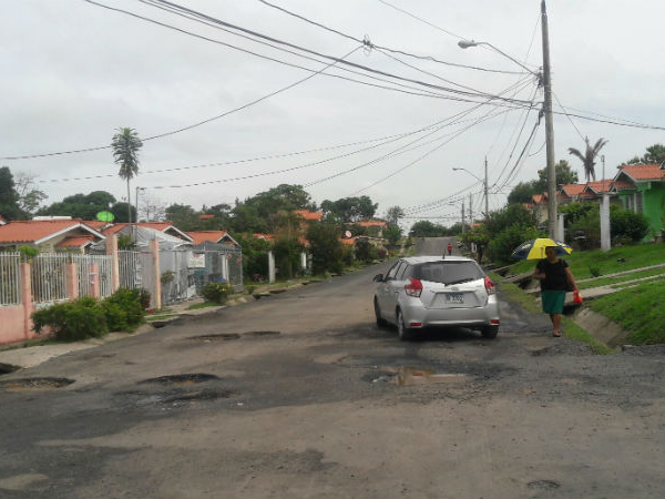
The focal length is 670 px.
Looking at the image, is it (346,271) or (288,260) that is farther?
(346,271)

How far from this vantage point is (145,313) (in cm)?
1968

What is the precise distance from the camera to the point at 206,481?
4.88 meters

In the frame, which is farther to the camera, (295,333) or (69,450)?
(295,333)

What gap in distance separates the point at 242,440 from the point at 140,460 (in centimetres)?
91

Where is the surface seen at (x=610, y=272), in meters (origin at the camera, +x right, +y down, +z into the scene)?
(8.92, 0.73, 21.60)

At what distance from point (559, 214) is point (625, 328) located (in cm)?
2547

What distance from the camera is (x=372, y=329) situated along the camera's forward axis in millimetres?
14371

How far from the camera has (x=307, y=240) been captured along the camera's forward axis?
48.3 meters

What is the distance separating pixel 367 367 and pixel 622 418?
4.14 meters

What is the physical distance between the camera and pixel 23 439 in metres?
6.33

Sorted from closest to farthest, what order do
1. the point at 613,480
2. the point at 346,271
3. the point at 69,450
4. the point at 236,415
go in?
1. the point at 613,480
2. the point at 69,450
3. the point at 236,415
4. the point at 346,271

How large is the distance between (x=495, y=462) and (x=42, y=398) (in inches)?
235

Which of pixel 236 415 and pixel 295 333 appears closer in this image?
pixel 236 415

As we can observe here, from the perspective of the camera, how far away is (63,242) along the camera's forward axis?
3601cm

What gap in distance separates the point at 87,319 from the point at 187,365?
192 inches

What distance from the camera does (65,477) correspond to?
16.7ft

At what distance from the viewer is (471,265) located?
41.0ft

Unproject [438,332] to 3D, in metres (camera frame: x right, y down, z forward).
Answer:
(2.11, 1.65, 13.42)

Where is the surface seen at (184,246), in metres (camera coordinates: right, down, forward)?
(-7.02, -0.13, 32.02)

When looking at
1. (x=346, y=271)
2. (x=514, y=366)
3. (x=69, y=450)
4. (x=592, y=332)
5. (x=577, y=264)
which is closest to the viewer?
(x=69, y=450)

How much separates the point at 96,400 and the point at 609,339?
8.37 m

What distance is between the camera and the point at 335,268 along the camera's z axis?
50187 mm
